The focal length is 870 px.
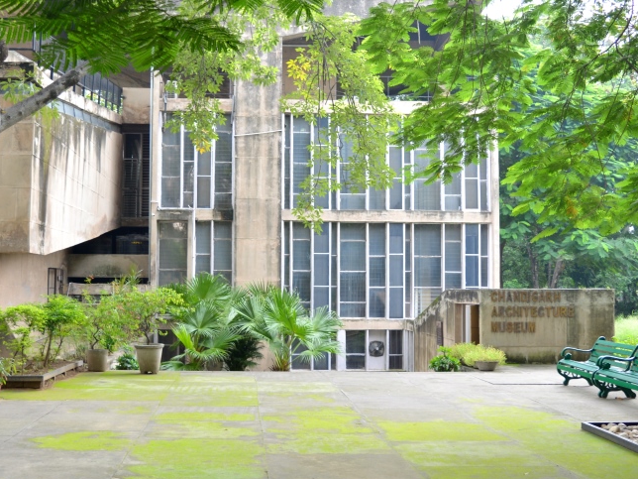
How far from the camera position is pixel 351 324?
29.6m

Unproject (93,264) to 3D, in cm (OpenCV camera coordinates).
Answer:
(-781, 86, 3011)

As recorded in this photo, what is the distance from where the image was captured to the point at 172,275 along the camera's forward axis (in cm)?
2955

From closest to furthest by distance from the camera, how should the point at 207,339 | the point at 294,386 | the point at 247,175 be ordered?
the point at 294,386
the point at 207,339
the point at 247,175

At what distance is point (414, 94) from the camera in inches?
391

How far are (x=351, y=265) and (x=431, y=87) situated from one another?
20.9 metres

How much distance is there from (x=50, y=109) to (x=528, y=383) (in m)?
10.8

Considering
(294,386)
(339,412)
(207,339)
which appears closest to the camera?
(339,412)

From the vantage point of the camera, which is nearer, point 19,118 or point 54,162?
point 19,118

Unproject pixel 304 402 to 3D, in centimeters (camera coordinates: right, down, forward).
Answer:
(-19, 217, 1169)

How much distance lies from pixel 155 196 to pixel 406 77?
2076cm

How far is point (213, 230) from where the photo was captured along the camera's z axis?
1159 inches

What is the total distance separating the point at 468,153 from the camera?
9547 millimetres

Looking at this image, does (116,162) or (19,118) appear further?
(116,162)

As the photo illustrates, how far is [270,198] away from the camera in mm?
29312

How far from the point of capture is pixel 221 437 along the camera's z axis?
28.6ft

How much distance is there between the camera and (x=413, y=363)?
1098 inches

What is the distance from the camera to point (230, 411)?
10.6 meters

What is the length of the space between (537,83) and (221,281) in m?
12.8

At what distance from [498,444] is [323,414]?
8.32ft

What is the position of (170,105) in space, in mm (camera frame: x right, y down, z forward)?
(-4912, -4435, 28813)

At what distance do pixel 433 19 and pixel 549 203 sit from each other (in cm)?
261

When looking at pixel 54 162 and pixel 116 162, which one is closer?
pixel 54 162
